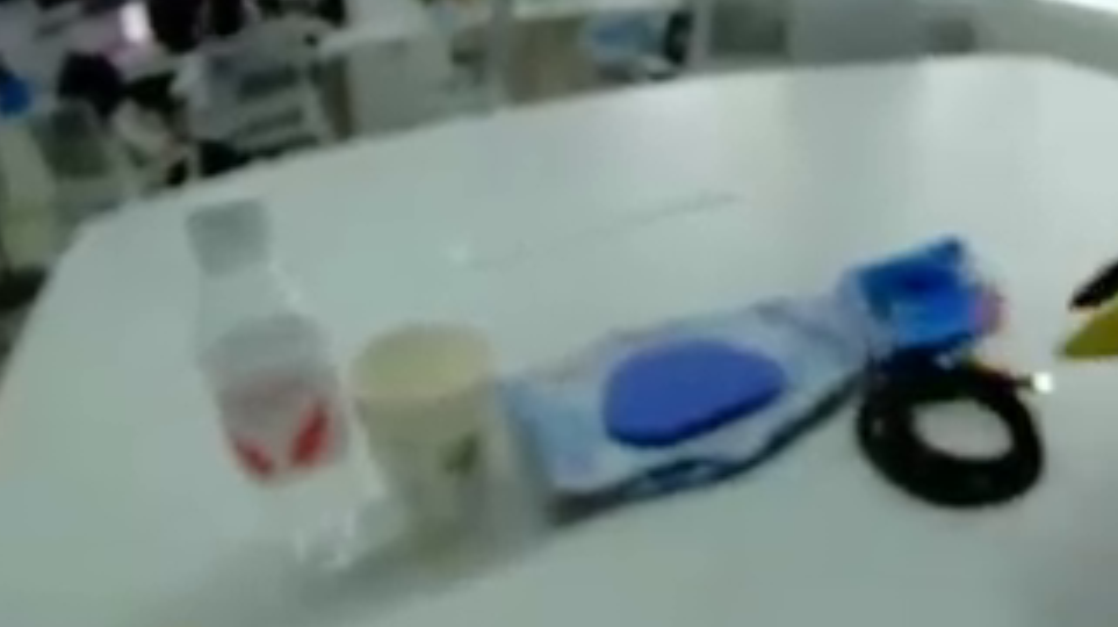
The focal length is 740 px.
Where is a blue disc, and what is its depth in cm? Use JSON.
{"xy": [677, 388], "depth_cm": 41.5}
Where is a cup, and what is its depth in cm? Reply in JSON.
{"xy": [423, 384], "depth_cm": 30.9}
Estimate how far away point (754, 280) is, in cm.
56.7
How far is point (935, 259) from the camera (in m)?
0.502
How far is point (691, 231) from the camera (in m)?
0.662
